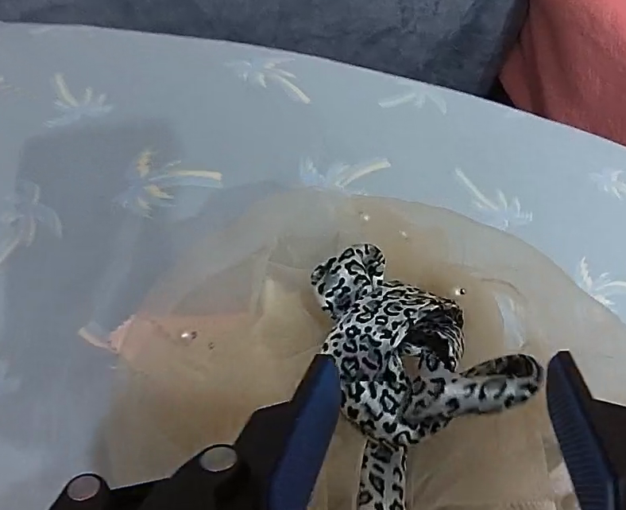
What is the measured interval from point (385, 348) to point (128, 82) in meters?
0.225

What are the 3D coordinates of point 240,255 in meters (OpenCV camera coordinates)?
(-0.034, 0.000, 0.225)

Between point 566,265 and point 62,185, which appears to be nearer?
point 62,185

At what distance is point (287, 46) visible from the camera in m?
0.439

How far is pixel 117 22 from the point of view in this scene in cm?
33.7

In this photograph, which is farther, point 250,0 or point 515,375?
point 250,0

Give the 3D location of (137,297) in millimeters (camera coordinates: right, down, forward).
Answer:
(-79, 19, 208)

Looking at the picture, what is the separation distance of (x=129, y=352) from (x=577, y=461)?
17.4 cm

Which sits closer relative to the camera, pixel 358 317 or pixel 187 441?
pixel 358 317

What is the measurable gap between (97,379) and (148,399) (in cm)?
2.4

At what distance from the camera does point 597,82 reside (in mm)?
420

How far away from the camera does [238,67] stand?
28.3cm

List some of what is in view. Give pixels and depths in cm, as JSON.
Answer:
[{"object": "leopard-print ribbon", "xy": [392, 394], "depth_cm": 13.0}, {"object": "beige tulle scrunchie", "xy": [243, 377], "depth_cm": 19.2}]

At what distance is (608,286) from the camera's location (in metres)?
0.254

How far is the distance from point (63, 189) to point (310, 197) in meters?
0.130

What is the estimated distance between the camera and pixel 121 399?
0.186 meters

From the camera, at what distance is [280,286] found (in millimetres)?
214

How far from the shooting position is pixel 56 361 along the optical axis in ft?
0.616
